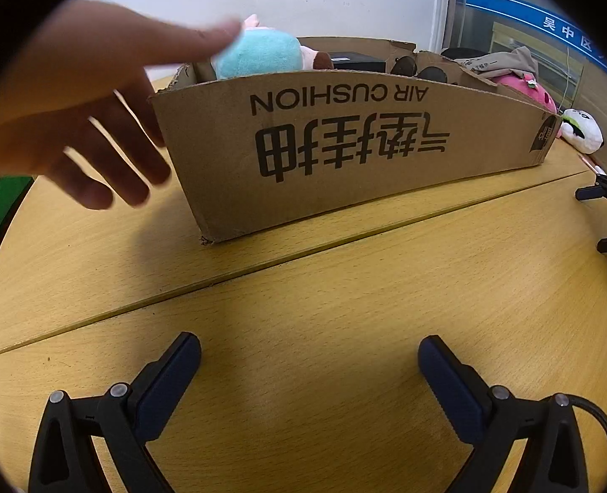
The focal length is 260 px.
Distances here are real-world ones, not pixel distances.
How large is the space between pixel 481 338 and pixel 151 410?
0.501ft

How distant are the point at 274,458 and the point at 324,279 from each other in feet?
0.302

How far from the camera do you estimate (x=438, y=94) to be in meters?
0.108

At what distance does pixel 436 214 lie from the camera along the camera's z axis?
0.535ft

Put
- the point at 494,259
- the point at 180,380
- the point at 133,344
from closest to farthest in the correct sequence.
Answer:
the point at 180,380 < the point at 133,344 < the point at 494,259

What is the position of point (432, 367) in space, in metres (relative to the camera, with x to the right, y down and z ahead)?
(0.053, 0.049, 0.089)

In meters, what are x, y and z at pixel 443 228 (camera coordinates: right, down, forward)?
(0.092, -0.012, 0.153)

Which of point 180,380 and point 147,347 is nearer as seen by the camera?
point 180,380

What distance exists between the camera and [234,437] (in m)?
0.085

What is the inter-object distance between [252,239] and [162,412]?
0.107 meters

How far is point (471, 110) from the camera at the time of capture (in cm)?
12.2

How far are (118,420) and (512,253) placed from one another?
22.8 cm

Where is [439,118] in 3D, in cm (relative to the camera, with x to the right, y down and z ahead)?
(7.9, -7.6, 12.3)

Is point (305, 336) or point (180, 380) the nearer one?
point (180, 380)

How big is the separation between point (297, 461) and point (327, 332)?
0.205 ft

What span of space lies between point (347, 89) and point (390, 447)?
0.155 meters

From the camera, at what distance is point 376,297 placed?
12.8cm

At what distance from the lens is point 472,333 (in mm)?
111

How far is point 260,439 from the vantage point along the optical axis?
0.085 meters

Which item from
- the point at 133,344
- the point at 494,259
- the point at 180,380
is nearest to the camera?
the point at 180,380

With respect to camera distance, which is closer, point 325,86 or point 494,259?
point 325,86

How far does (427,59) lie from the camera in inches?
14.29

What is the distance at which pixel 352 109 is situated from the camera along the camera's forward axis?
0.349 feet
